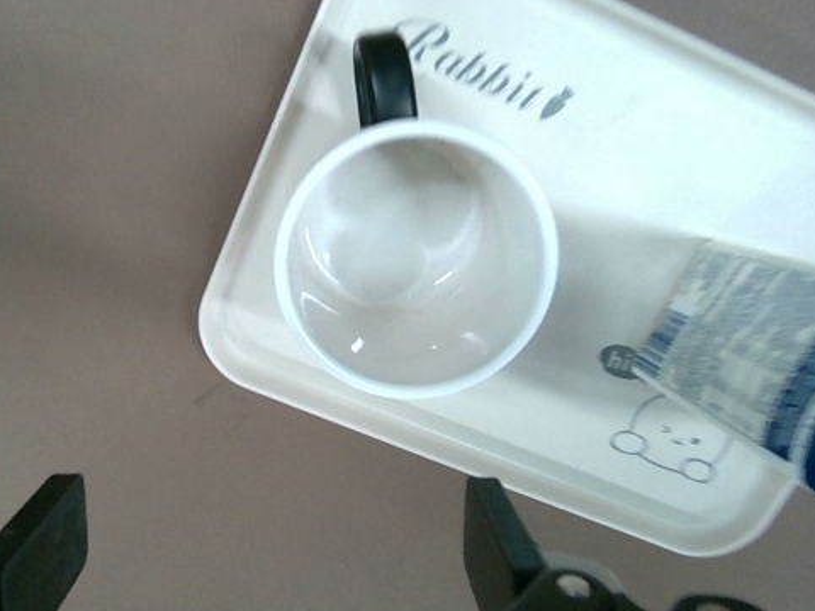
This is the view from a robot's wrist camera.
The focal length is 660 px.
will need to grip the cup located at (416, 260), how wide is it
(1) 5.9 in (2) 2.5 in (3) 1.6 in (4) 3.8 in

4

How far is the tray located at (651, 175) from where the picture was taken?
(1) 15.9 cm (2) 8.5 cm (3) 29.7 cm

3

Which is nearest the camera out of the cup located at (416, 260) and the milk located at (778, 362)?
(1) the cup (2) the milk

2

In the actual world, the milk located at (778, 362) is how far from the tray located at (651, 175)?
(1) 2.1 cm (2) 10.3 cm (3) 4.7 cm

2

